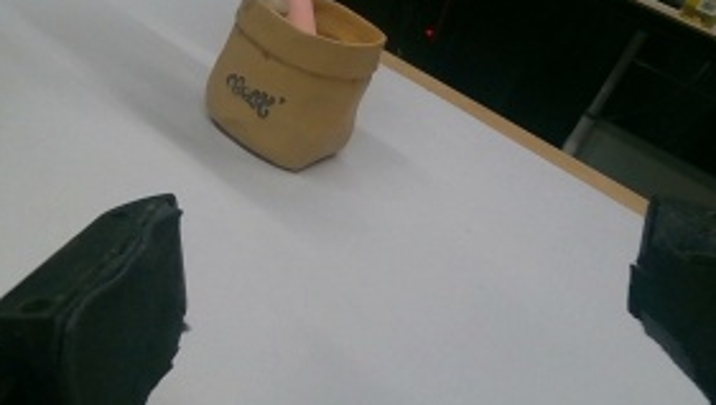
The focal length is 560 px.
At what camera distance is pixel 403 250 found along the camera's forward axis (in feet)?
0.910

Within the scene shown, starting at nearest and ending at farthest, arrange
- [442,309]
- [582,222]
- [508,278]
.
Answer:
[442,309] < [508,278] < [582,222]

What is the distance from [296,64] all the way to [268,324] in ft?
0.414

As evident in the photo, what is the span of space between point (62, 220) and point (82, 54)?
156 mm

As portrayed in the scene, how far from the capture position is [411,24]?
1877mm

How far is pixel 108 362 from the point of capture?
0.069 m

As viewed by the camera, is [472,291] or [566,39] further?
[566,39]

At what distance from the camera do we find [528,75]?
1721 millimetres

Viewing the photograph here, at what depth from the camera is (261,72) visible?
10.88 inches

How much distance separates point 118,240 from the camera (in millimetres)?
78

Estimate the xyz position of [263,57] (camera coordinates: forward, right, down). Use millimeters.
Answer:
(273, -47, -72)

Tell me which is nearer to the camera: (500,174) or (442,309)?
(442,309)

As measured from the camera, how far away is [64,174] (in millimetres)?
240

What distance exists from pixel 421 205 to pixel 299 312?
4.80 inches

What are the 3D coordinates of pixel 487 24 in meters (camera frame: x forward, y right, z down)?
(1.781, 0.422, -0.581)

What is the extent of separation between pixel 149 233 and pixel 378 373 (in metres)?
0.146

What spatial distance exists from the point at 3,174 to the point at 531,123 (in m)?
1.694

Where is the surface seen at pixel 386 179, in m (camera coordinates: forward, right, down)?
(0.330, 0.017, -0.014)

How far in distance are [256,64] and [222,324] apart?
0.135 meters

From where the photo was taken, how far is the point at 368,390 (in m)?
0.200

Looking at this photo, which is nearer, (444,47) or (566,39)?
(566,39)

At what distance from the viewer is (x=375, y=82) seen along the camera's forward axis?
45.3 centimetres

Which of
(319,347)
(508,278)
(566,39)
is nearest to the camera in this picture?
(319,347)
